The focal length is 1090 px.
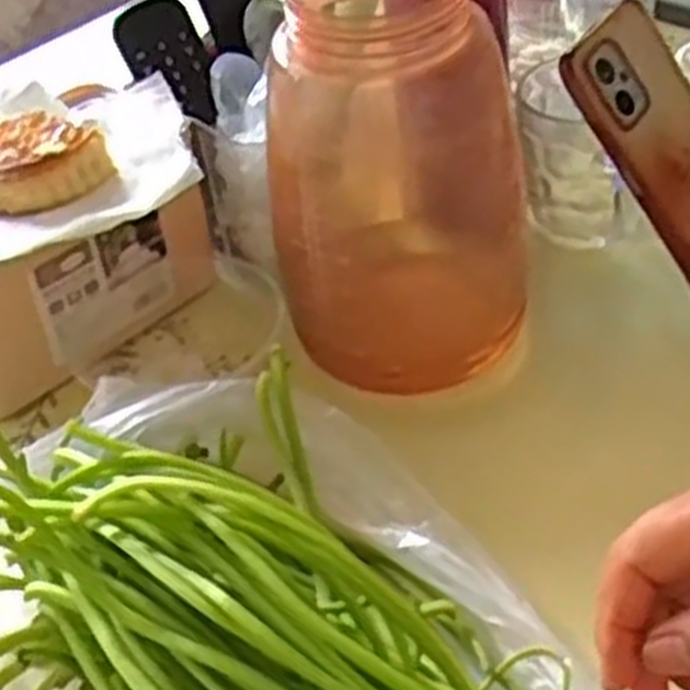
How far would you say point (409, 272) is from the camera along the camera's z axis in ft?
1.63

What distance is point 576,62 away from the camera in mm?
518

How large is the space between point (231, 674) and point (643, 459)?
287mm

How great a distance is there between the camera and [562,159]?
58.0 cm

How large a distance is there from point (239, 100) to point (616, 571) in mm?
336

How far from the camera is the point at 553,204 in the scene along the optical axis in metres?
0.60

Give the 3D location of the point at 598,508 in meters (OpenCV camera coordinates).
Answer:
(0.134, 0.086, 0.576)

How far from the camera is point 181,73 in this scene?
24.20 inches

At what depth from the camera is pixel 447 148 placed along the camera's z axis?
0.47m

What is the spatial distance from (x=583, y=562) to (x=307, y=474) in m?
0.18

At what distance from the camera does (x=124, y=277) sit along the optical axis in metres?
0.59

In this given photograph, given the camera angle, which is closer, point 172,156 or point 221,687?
point 221,687

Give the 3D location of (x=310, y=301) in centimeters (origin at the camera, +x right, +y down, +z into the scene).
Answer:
(-1.7, -2.1, 52.3)

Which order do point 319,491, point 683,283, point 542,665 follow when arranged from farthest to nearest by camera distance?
point 683,283
point 319,491
point 542,665

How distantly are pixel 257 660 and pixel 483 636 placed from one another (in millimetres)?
106

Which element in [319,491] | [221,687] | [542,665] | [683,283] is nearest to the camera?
[221,687]

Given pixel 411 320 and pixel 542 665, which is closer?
pixel 542 665

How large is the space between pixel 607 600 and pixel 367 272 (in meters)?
0.19

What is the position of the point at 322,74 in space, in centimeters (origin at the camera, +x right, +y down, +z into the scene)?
(-1.0, -11.6, 46.1)

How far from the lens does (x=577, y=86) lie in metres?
0.52

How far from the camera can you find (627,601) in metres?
0.35

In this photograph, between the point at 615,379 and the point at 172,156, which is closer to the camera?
the point at 172,156

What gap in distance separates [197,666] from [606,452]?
0.926 feet
